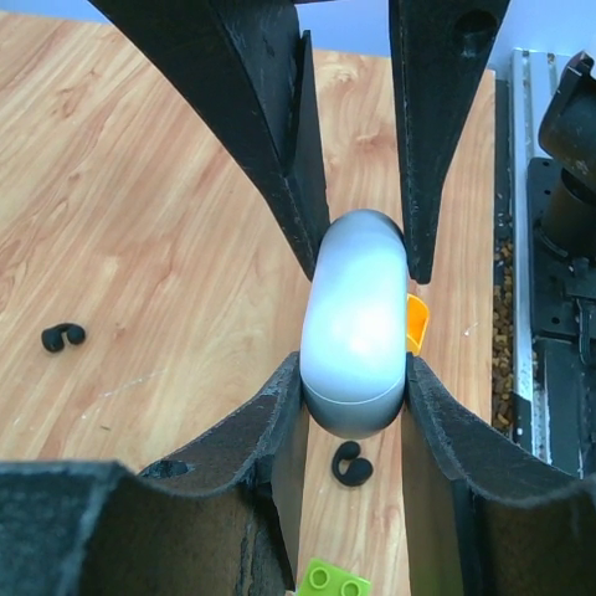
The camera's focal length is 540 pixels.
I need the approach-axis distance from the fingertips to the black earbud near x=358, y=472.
Approx. 4.1 cm

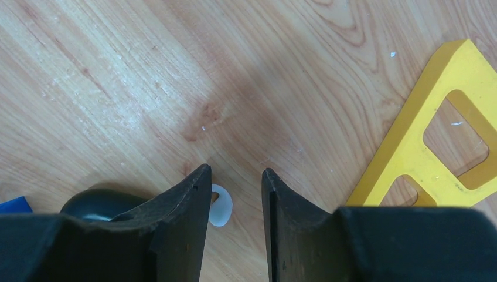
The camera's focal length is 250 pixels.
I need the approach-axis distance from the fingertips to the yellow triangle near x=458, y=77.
Approx. 3.3 cm

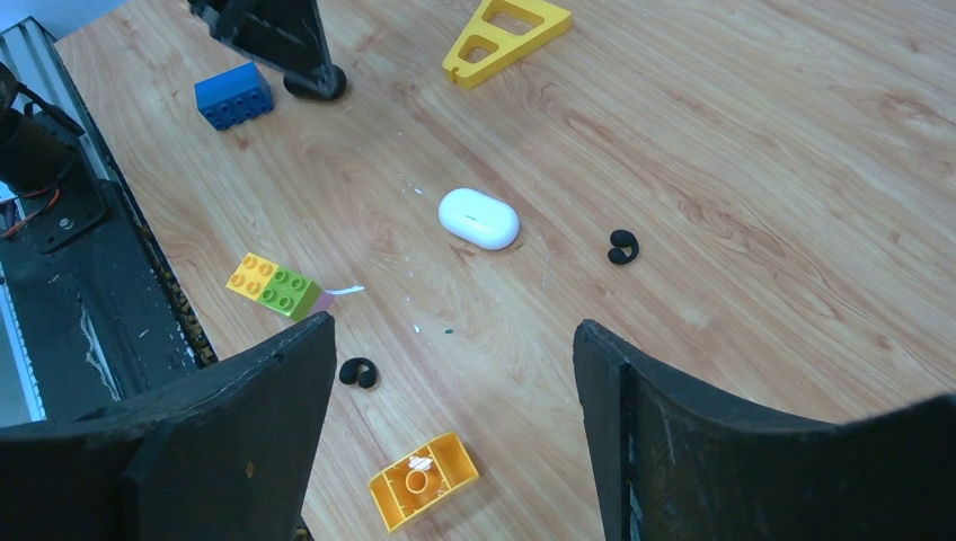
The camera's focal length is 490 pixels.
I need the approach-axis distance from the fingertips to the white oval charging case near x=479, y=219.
Approx. 18.5 cm

